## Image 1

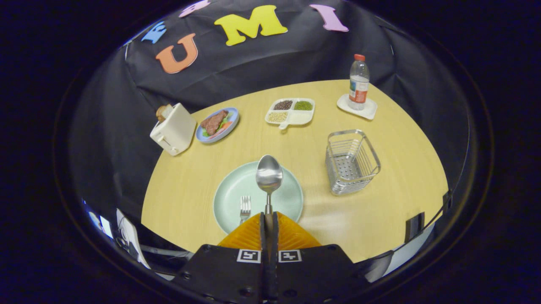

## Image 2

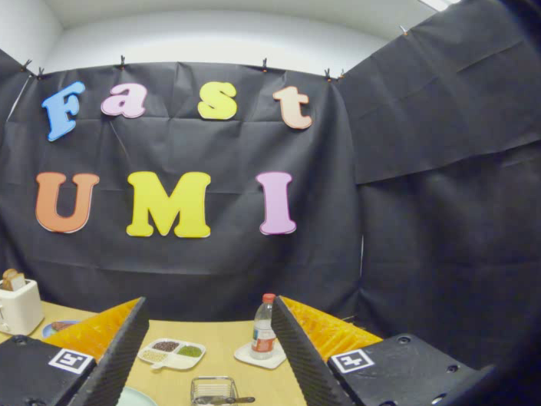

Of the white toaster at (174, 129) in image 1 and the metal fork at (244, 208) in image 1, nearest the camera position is the metal fork.
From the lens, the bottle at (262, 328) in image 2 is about 20.9 inches away.
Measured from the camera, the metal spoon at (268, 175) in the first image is 6.3 inches away.
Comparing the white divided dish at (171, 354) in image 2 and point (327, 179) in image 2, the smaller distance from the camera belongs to the white divided dish at (171, 354) in image 2.
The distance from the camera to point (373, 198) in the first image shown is 8.2 inches.
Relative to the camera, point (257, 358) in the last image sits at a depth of 20.3 inches.
